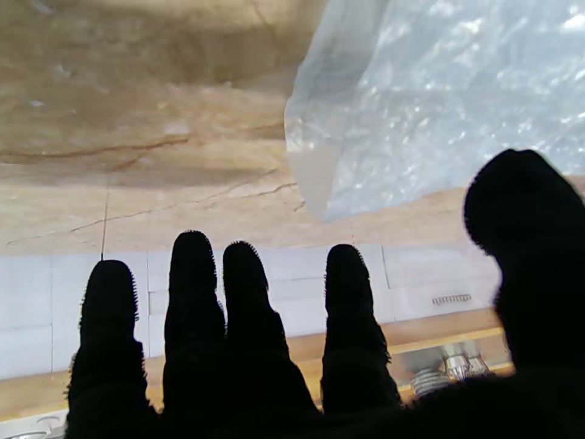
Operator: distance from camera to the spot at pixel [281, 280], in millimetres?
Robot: 469 millimetres
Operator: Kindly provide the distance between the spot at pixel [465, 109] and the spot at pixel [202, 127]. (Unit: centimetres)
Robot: 11.0 centimetres
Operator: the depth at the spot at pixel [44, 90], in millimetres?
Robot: 105 millimetres
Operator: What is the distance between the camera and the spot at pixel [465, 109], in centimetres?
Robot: 14.3 centimetres
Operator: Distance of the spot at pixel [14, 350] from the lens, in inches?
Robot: 13.0 inches
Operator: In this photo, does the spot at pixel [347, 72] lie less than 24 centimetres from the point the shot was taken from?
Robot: yes
